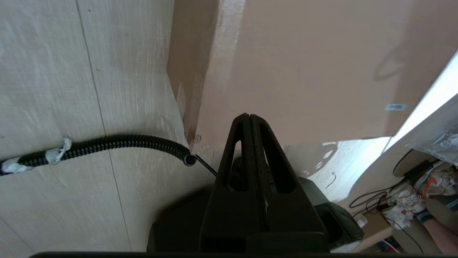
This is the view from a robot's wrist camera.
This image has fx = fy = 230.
Operator: With the gripper opened to 6 cm, will the shoe at pixel x=406, y=196 fit between the fingers?
Robot: No
Operator: Which of the black corrugated hose at pixel x=124, y=141 or the shoe at pixel x=406, y=196 is the shorter distance from the camera?
Robot: The black corrugated hose, by the look of it.
Operator: How far is the shoe at pixel x=406, y=196 located from the black corrugated hose at pixel x=124, y=141 in centimeters?
Robot: It's about 126.4 cm.
